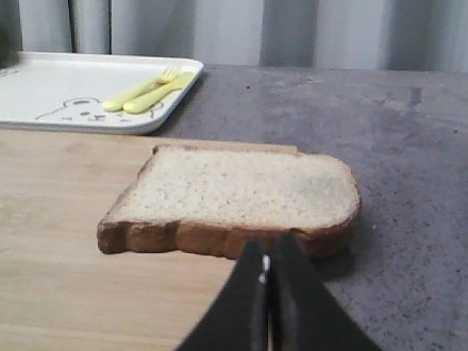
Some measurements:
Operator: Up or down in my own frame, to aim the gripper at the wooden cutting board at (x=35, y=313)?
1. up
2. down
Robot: 2. down
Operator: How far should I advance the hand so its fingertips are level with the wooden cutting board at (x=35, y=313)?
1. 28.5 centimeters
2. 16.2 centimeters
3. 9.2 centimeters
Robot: 3. 9.2 centimeters
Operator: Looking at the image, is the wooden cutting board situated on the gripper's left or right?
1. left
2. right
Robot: 1. left
